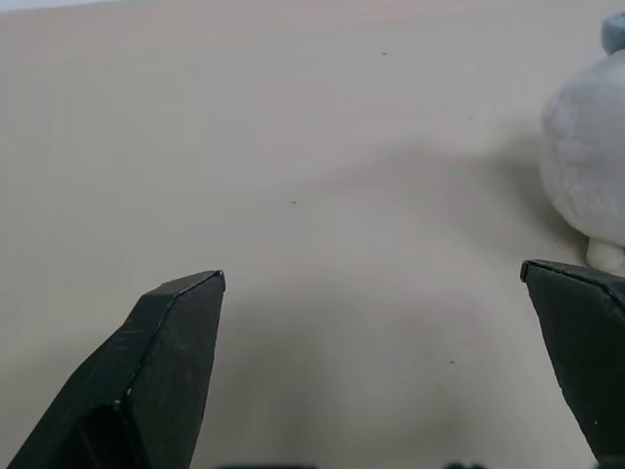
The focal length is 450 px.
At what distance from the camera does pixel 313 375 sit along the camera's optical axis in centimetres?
12.6

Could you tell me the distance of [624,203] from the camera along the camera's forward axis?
14.6 cm

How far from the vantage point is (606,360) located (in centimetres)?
7.2

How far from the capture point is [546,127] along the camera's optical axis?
170 mm

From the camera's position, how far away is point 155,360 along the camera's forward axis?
0.223 feet

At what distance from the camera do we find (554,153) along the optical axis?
16.4 cm

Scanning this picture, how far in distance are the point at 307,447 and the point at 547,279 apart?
7.1 centimetres

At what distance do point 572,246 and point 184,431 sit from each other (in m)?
0.17

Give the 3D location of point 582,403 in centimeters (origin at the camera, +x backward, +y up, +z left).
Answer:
(-8.0, -3.1, -5.0)

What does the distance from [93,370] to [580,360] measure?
0.08 m

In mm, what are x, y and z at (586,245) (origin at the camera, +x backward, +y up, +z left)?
(-179, -5, -114)

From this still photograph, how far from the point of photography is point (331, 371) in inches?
5.02

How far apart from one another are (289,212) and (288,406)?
97 mm

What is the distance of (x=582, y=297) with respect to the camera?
8.0 cm

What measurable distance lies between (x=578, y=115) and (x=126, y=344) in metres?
0.16

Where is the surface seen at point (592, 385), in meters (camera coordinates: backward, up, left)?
(-0.076, -0.027, -0.050)

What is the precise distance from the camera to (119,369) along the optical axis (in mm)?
64
